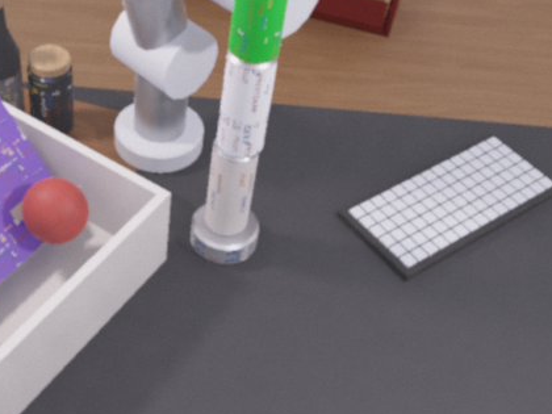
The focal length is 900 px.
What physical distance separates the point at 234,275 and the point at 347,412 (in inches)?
8.66

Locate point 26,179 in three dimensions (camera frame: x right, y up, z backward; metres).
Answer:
(-0.299, 0.033, -1.054)

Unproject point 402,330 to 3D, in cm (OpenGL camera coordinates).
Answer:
(15.0, -14.7, -109.6)

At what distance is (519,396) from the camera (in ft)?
3.464

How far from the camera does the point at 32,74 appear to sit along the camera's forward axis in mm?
1161

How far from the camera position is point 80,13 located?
2.733 m

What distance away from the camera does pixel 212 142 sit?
1.277m

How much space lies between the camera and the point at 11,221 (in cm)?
103.1

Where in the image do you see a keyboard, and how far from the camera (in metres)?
[448, 205], 1.228 metres

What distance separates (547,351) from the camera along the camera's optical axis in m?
1.105

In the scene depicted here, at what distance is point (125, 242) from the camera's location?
982mm

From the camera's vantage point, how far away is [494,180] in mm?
1274
